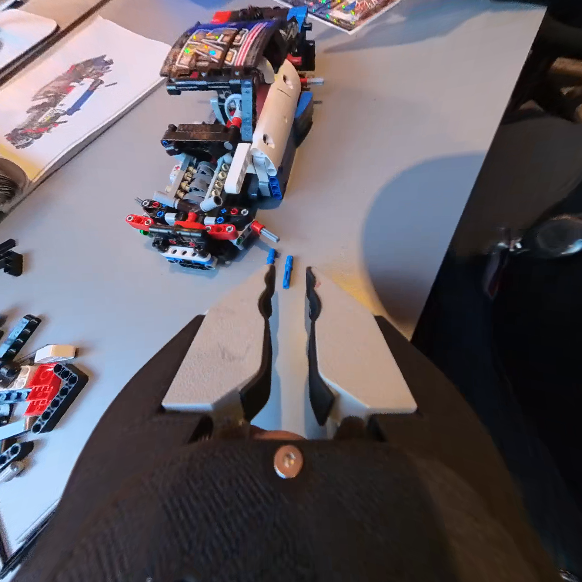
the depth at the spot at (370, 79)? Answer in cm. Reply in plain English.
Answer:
The spot at (370, 79) sits 24.4 centimetres from the camera.
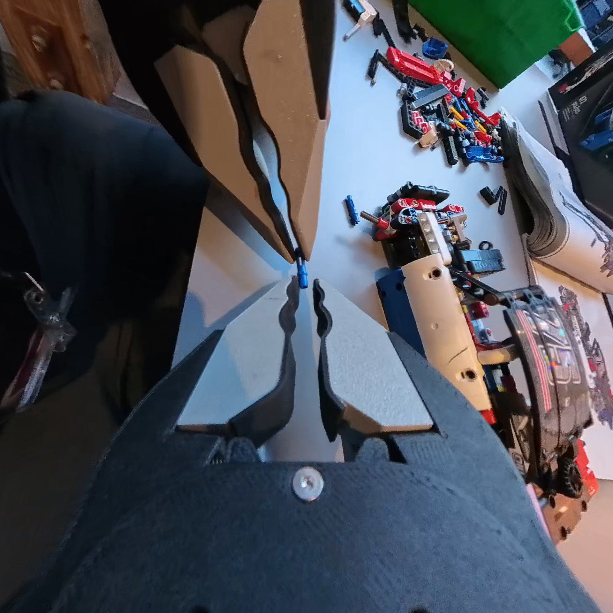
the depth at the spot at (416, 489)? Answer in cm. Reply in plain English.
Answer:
The spot at (416, 489) sits 4.9 centimetres from the camera.
